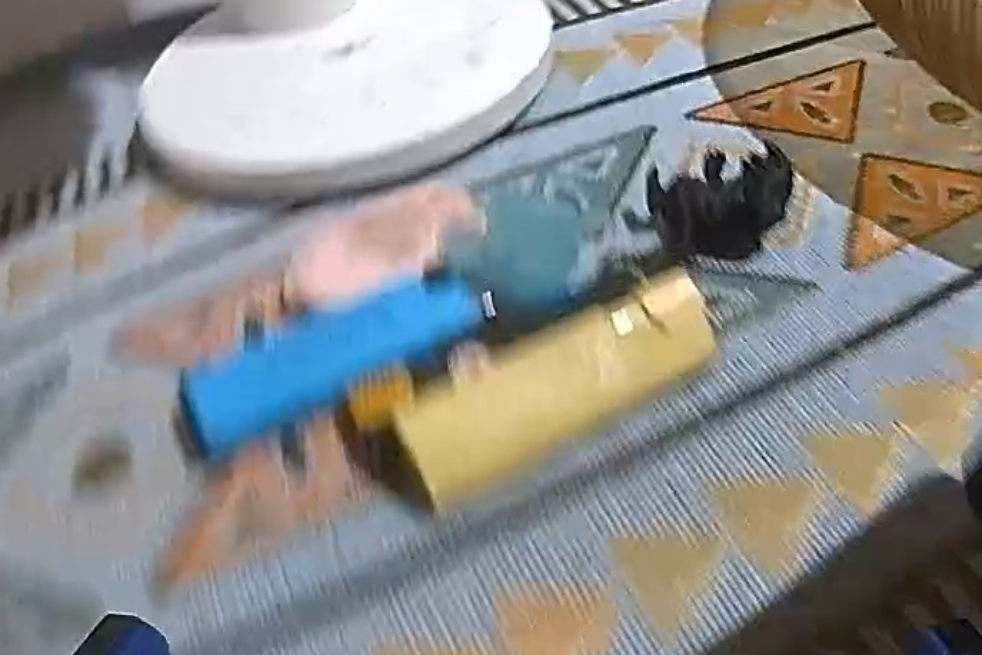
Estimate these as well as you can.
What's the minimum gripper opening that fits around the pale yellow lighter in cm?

2.5 centimetres

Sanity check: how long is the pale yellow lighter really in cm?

8.0 centimetres

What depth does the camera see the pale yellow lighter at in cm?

19.4 centimetres

